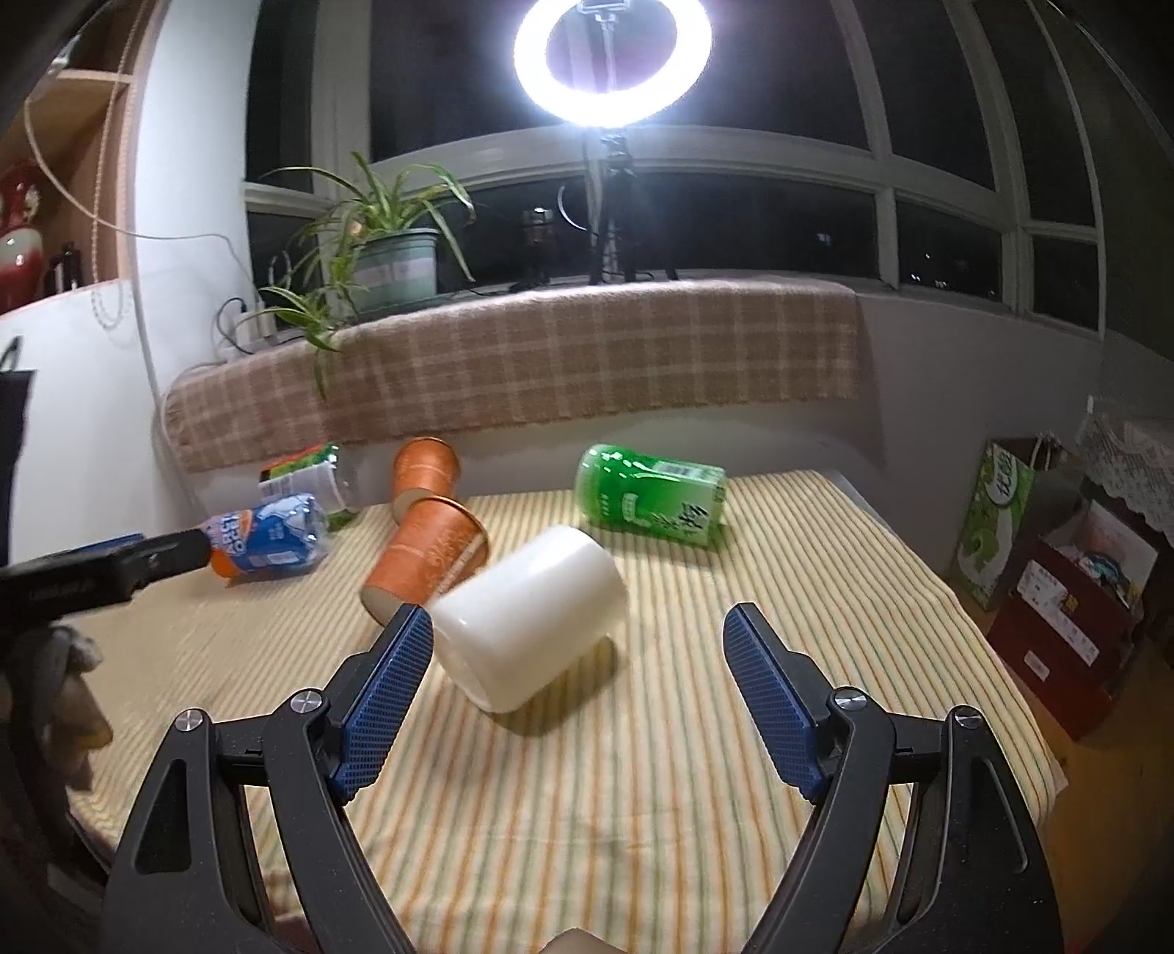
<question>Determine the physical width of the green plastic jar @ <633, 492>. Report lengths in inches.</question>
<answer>2.4 in</answer>
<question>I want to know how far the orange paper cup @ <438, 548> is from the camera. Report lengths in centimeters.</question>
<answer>28.8 cm</answer>
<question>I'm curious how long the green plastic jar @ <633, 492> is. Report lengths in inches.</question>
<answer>4.7 in</answer>
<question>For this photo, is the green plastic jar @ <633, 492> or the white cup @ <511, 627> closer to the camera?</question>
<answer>the white cup</answer>
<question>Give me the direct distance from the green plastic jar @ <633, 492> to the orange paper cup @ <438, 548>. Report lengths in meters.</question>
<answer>0.155 m</answer>
